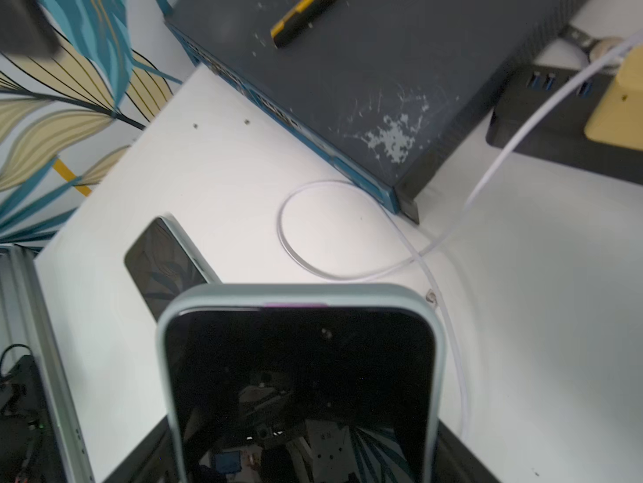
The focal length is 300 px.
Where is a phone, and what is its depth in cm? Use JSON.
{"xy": [302, 372], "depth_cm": 7.7}
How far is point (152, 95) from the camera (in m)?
0.50
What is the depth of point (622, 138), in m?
0.18
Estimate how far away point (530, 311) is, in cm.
20.5
